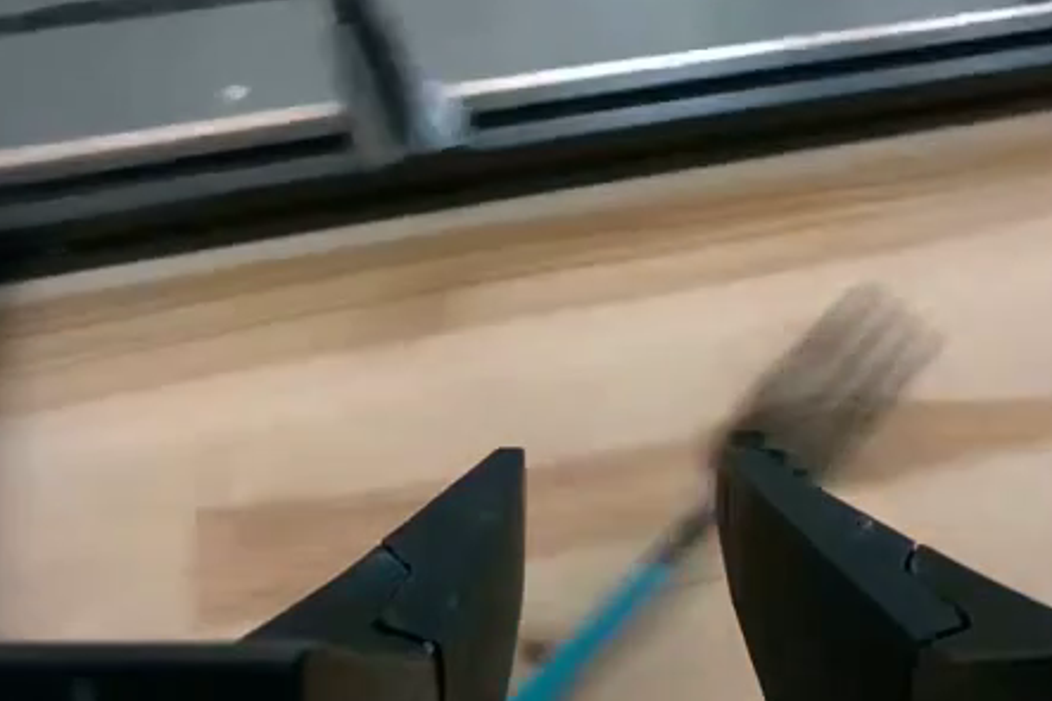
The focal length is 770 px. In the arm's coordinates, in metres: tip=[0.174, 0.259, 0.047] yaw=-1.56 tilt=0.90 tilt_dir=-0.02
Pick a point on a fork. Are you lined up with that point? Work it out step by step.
Fork: pixel (834, 388)
Going straight down, the gripper lands at: (602, 588)
Gap right in the image ≈ 0.056 m
Gap up in the image ≈ 0.046 m
Image right, in the arm's axes = (cos(yaw), sin(yaw)) = (cos(-1.56), sin(-1.56)) = (0.011, -1.000)
Image up, in the arm's axes = (-sin(yaw), cos(yaw)) = (1.000, 0.011)
Move = gap right * image right + gap up * image up = 0.056 * (0.011, -1.000) + 0.046 * (1.000, 0.011) = (0.047, -0.055) m
New position = tip + move = (0.174, 0.259) + (0.047, -0.055) = (0.221, 0.204) m
Length of the move = sqrt(0.047^2 + (-0.055)^2) = 0.072 m
Lined up (within 0.02 m)? 0.072 >= 0.02, so no
